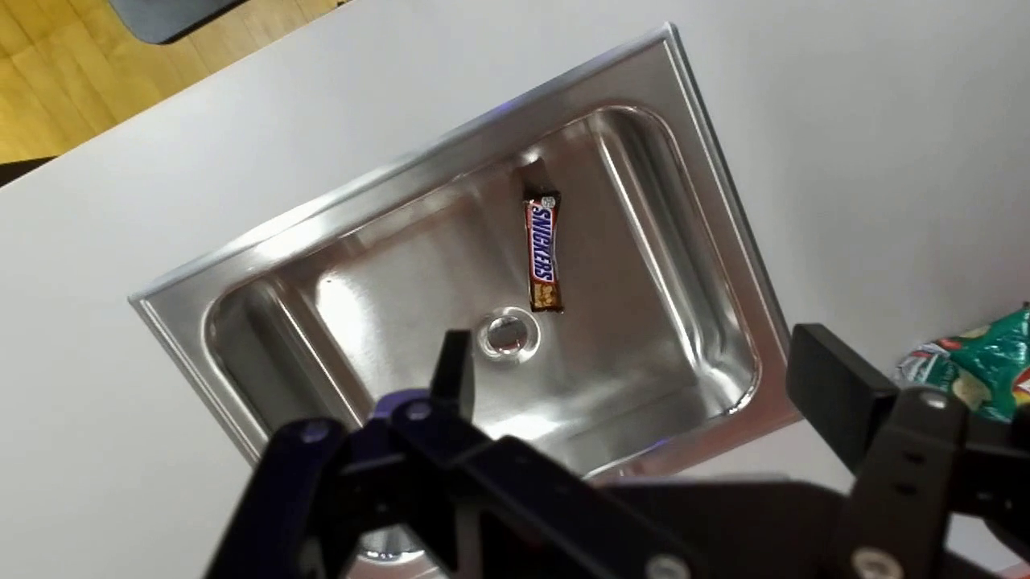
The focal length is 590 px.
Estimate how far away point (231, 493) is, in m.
0.55
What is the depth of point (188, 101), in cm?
43.1
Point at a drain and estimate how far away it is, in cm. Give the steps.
Pixel: (509, 330)
Edges: (507, 360), (509, 306)
Apparent size = √((509 − 507)² + (360 − 306)²) = 54 px
Actual size ≈ 6.0 cm
Depth = focal length × actual size ÷ apparent size = 590 × 6.0 ÷ 54 = 65.6 cm
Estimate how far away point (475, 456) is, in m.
0.10
